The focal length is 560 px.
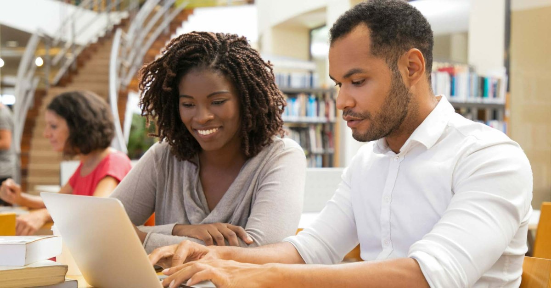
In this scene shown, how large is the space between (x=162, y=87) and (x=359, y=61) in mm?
744

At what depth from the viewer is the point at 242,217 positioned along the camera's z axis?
63.6 inches

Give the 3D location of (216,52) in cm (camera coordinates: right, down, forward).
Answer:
(-18, -28, 167)

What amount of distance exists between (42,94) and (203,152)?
7.12 m

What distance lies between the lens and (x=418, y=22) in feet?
3.92

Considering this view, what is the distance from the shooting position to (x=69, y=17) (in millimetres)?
8969

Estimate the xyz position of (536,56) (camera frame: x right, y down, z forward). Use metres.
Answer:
(1.88, -0.63, 4.02)

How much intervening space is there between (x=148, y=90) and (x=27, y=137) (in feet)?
21.6

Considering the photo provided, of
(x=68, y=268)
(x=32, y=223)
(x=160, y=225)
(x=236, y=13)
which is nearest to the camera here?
(x=68, y=268)

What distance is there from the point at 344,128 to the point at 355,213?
617 centimetres

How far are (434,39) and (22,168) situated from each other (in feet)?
23.6

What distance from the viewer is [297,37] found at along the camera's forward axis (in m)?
10.8

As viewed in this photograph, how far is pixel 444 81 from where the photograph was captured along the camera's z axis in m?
5.48

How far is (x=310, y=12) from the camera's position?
920 centimetres

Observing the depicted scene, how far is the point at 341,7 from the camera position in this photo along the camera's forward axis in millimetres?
7879

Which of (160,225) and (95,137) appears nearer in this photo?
(160,225)

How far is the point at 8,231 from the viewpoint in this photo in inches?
71.6

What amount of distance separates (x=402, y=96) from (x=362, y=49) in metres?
0.13

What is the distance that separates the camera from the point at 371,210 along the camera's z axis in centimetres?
127

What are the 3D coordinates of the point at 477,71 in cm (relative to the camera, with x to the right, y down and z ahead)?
(226, -81, 624)

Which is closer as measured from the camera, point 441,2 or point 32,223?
point 32,223

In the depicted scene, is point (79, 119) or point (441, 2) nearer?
point (79, 119)

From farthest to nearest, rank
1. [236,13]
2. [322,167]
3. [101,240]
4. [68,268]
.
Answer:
[236,13]
[322,167]
[68,268]
[101,240]
